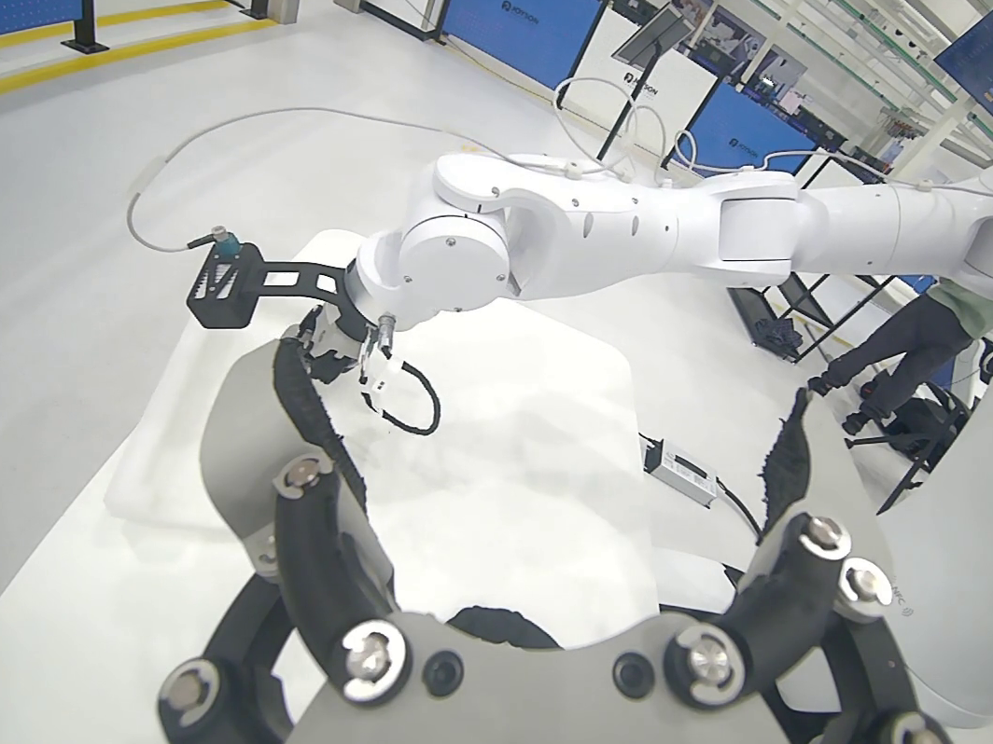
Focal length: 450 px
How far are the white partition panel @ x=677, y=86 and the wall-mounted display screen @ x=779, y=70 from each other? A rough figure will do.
1.94 metres

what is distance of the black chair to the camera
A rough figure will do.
1.93 metres

